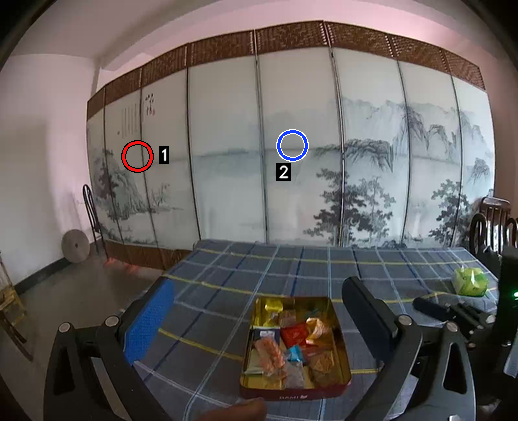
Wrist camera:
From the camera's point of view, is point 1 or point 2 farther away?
point 1
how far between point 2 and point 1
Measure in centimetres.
around 121.1 centimetres
